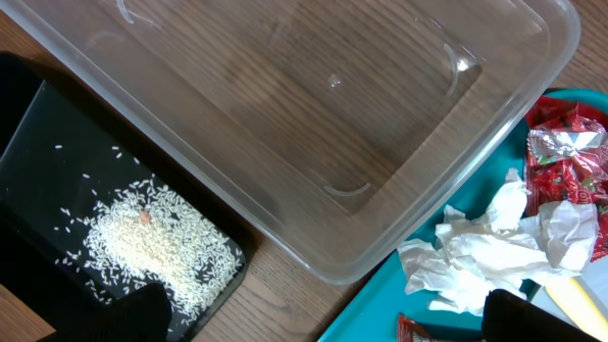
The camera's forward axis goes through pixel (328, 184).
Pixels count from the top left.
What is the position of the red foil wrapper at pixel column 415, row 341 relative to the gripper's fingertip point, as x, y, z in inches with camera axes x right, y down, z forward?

(2.9, 3.6, 6.7)

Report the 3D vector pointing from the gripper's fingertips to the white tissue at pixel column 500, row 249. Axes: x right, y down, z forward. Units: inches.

(4.7, 0.4, 5.0)

